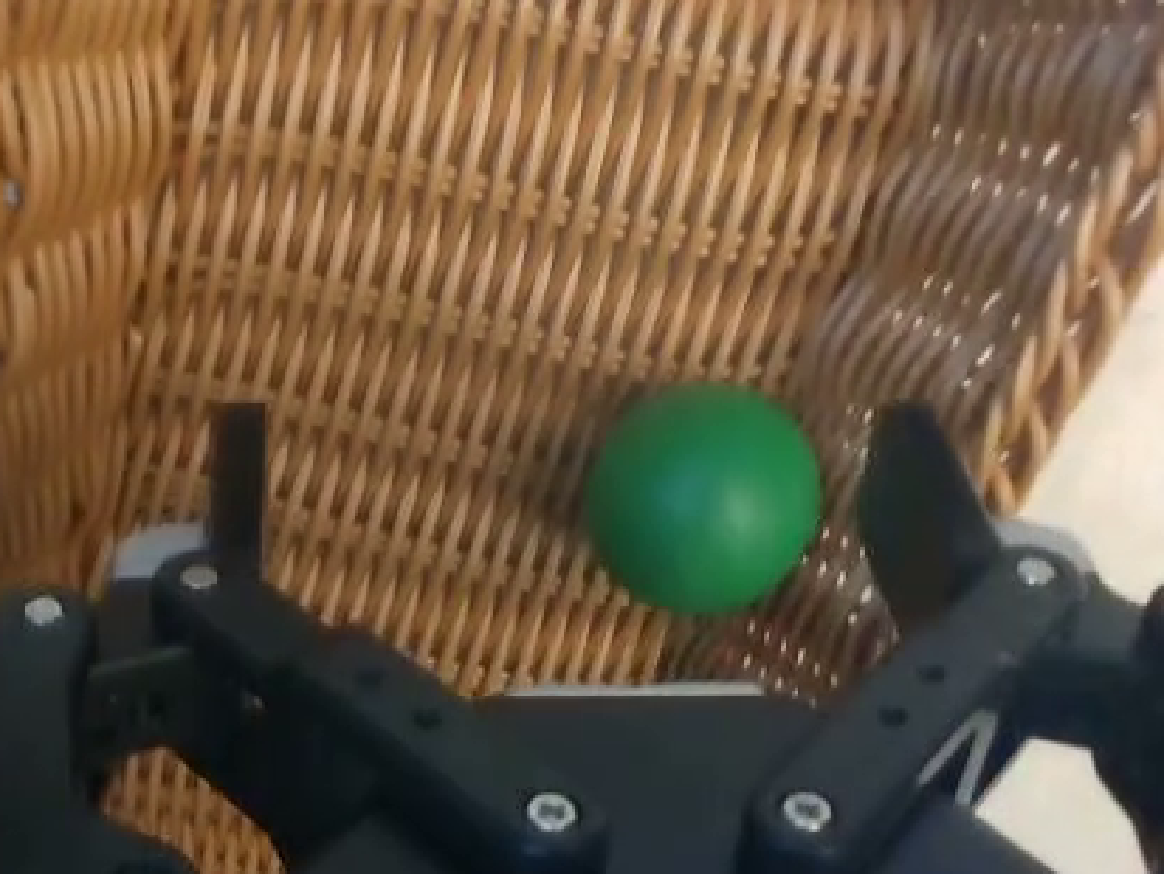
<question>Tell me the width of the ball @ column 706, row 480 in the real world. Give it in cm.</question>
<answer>About 4.2 cm.</answer>
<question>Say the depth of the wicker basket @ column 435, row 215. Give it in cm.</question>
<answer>About 31.5 cm.</answer>
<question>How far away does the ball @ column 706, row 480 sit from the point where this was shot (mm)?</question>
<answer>About 306 mm.</answer>
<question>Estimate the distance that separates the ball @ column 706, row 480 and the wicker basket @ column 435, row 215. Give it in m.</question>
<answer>About 0.070 m.</answer>
